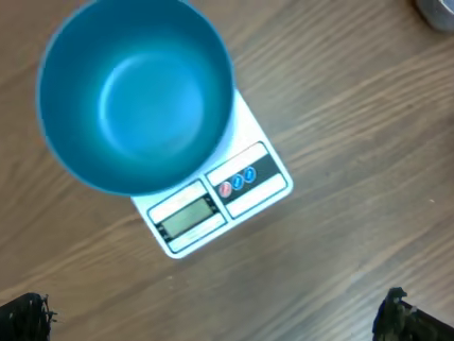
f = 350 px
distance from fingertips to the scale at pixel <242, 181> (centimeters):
26.5
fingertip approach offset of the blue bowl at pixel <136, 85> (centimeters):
28.1
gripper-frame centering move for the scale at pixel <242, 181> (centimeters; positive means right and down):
(2.7, 7.4)
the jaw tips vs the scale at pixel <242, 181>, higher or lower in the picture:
lower
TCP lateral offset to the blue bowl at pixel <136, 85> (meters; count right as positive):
-0.079
